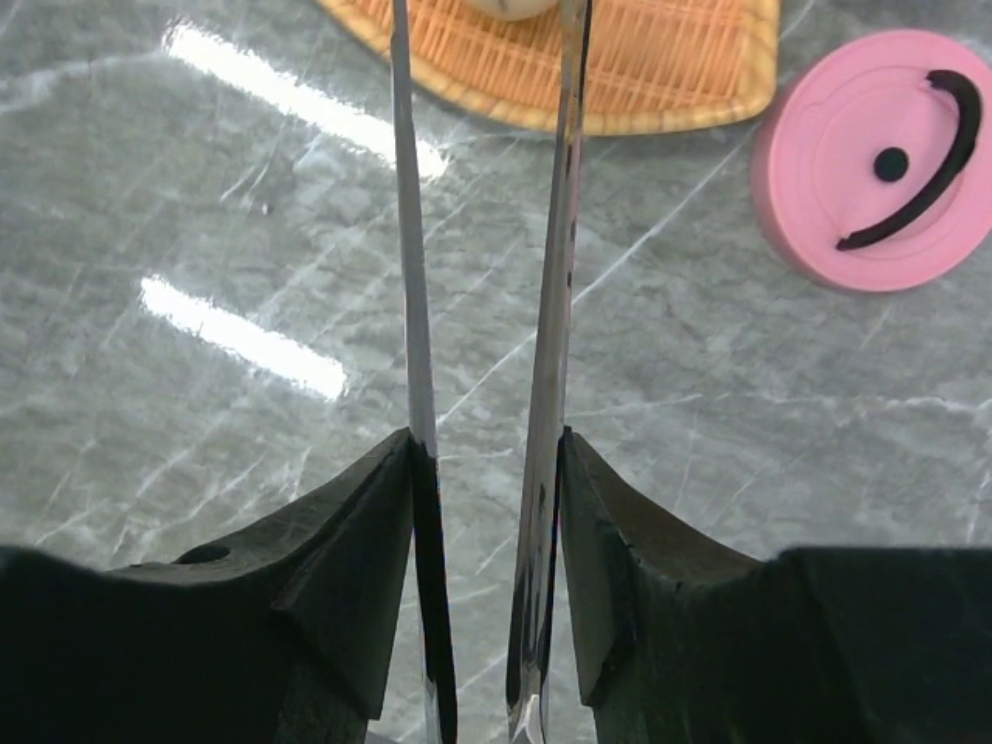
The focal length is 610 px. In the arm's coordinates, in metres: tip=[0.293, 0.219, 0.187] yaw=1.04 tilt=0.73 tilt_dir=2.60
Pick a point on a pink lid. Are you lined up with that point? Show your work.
Pink lid: pixel (873, 171)
Where the gripper would land, going straight down: (498, 354)
Error right in the image ≈ 0.184 m
Error up in the image ≈ 0.092 m
Image right, in the arm's axes = (cos(yaw), sin(yaw)) = (cos(1.04), sin(1.04)) = (0.506, 0.862)
Image up, in the arm's axes = (-sin(yaw), cos(yaw)) = (-0.862, 0.506)
Move = error right · image right + error up · image up = 0.184 · (0.506, 0.862) + 0.092 · (-0.862, 0.506) = (0.014, 0.205) m
New position = tip + move = (0.293, 0.219) + (0.014, 0.205) = (0.307, 0.424) m
Length of the move = √(0.014² + 0.205²) = 0.205 m
Lined up (within 0.02 m)? 0.205 ≥ 0.02, so no
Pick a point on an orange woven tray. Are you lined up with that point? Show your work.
Orange woven tray: pixel (676, 65)
Where the gripper would land, going straight down: (498, 354)
Error right in the image ≈ 0.083 m
Error up in the image ≈ 0.137 m
Image right, in the arm's axes = (cos(yaw), sin(yaw)) = (cos(1.04), sin(1.04)) = (0.506, 0.862)
Image up, in the arm's axes = (-sin(yaw), cos(yaw)) = (-0.862, 0.506)
Move = error right · image right + error up · image up = 0.083 · (0.506, 0.862) + 0.137 · (-0.862, 0.506) = (-0.076, 0.141) m
New position = tip + move = (0.293, 0.219) + (-0.076, 0.141) = (0.217, 0.360) m
Length of the move = √((-0.076)² + 0.141²) = 0.160 m
Lined up (within 0.02 m)? 0.160 ≥ 0.02, so no
